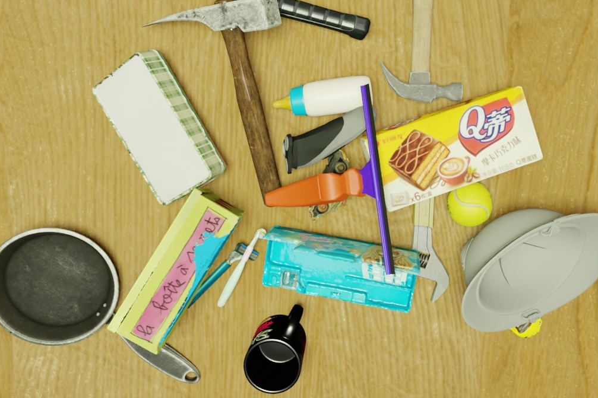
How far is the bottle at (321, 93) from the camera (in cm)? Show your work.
Opposite edges: (272, 105), (361, 92)
Actual span across the line of sight ≈ 13.0 cm
Span in the image = √((361 - 272)² + (105 - 92)²) = 90 px
Focal length ≈ 540 px
Distance = focal length × actual span / span in the image = 540 × 13.0 / 90 = 78.0 cm
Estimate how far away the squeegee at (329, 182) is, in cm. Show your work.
Opposite edges: (361, 85), (387, 274)
Actual span across the line of sight ≈ 26.4 cm
Span in the image = √((387 - 361)² + (274 - 85)²) = 191 px
Distance = focal length × actual span / span in the image = 540 × 26.4 / 191 = 74.6 cm
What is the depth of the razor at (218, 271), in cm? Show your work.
Opposite edges: (189, 303), (258, 252)
Actual span across the line of sight ≈ 13.3 cm
Span in the image = √((258 - 189)² + (303 - 252)²) = 86 px
Distance = focal length × actual span / span in the image = 540 × 13.3 / 86 = 83.5 cm
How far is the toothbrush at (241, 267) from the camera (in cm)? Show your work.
Opposite edges: (262, 228), (218, 307)
Actual span across the line of sight ≈ 13.7 cm
Span in the image = √((262 - 218)² + (307 - 228)²) = 90 px
Distance = focal length × actual span / span in the image = 540 × 13.7 / 90 = 82.2 cm
